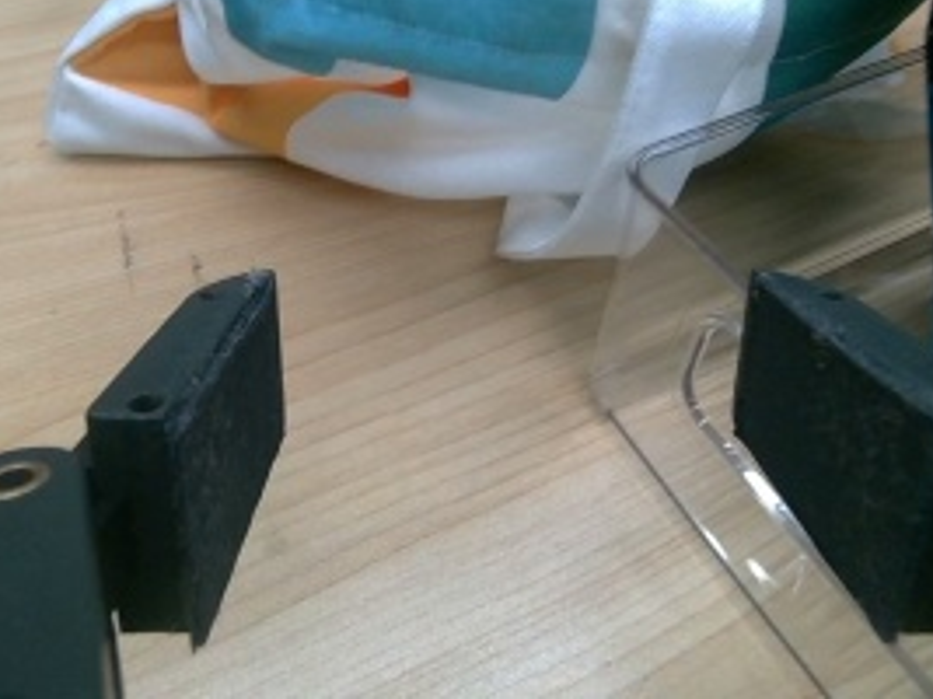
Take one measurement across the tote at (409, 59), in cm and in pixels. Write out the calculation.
True span ≈ 25.3 cm
Edge pixels: (64, 59), (857, 59)
Span in pixels = 857 − 64 = 793 px
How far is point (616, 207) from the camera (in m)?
0.176
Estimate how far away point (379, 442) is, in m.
0.202
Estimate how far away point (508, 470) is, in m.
0.196
